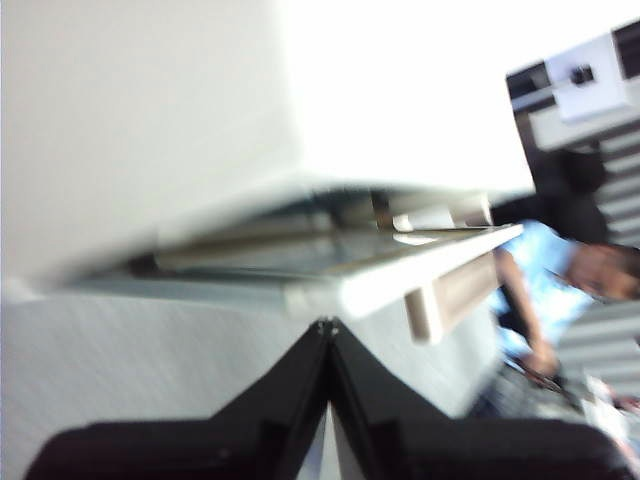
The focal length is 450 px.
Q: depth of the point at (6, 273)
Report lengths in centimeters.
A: I'd say 17.0 cm.
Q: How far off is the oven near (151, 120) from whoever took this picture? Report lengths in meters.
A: The depth is 0.122 m.
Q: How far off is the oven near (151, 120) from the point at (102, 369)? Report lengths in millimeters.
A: approx 186 mm
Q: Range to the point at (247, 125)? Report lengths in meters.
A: The camera is 0.109 m from the point at (247, 125).
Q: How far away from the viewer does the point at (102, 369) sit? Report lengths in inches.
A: About 10.0 in from the camera.
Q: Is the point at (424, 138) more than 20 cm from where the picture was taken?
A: no
